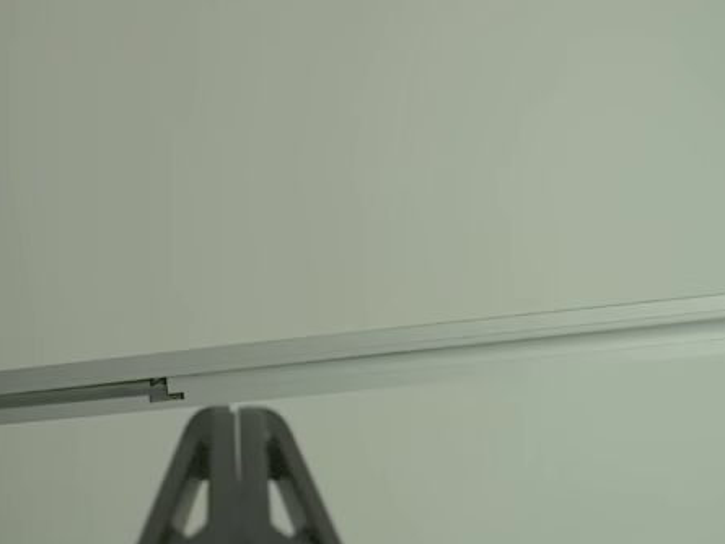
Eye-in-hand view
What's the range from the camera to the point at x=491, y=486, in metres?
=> About 0.916 metres
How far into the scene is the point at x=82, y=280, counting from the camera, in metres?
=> About 0.713 metres
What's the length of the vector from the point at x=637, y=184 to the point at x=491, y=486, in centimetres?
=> About 36.2 centimetres
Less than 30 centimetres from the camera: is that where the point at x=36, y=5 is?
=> No
